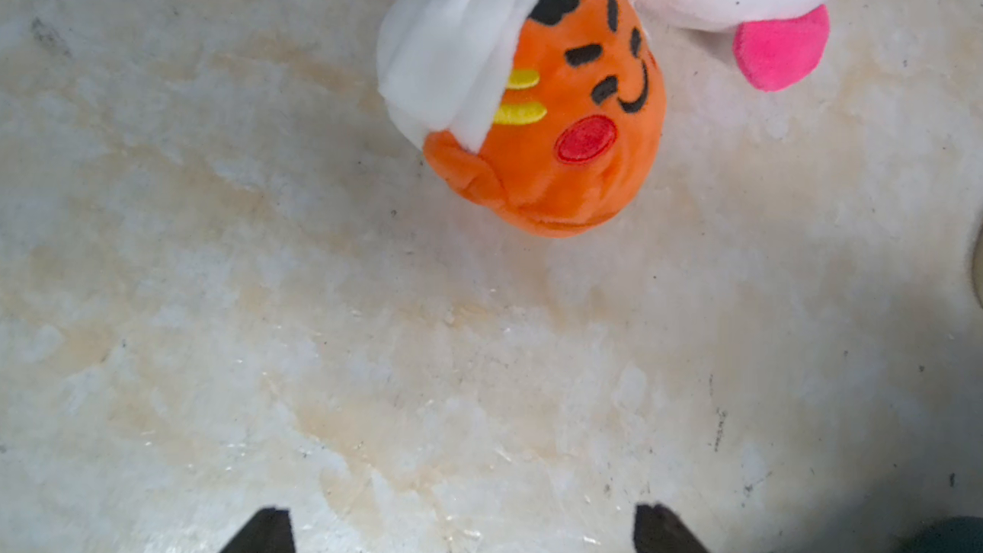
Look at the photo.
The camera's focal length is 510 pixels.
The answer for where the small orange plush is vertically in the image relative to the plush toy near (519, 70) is down.
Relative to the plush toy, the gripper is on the left.
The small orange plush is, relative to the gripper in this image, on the right.
